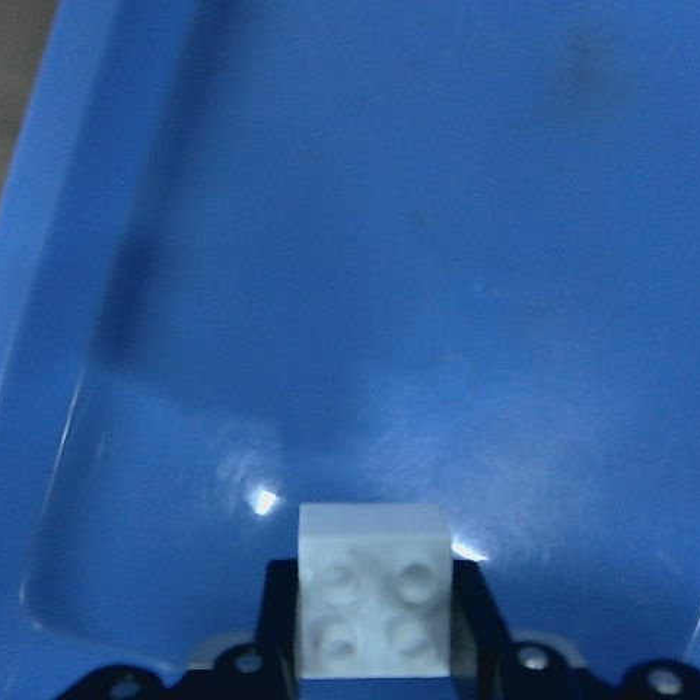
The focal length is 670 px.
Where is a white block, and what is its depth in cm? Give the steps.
Position in the image: (374, 591)
Opposite edges: (297, 591), (450, 592)
Apparent size = √((450 − 297)² + (592 − 591)²) = 153 px
Actual size ≈ 3.2 cm
Distance = focal length × actual size / apparent size = 670 × 3.2 / 153 = 14.0 cm
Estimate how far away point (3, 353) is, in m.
0.168
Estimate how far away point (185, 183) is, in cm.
19.4
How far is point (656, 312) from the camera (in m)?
0.206
